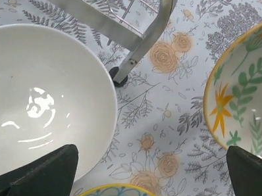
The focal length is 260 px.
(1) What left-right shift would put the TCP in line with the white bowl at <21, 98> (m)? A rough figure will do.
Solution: left: 0.12 metres
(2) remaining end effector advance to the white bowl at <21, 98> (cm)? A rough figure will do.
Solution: around 8 centimetres
